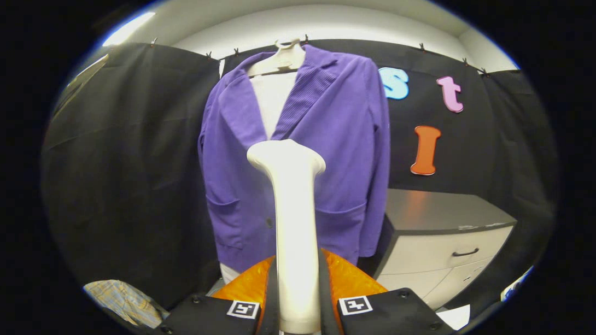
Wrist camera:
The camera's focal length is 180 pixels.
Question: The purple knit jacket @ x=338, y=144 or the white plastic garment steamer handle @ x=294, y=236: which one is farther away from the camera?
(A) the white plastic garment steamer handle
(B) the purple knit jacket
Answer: B

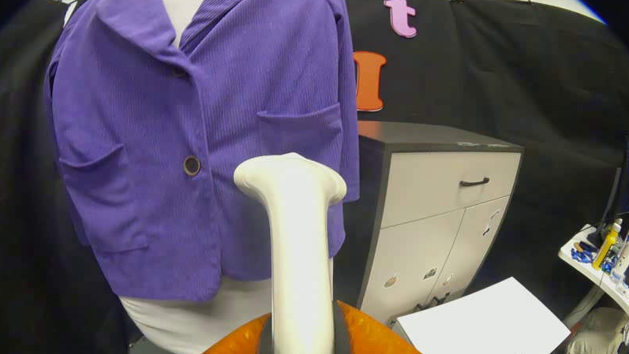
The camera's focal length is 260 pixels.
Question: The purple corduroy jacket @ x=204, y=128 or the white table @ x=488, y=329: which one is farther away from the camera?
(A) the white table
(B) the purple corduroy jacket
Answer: A

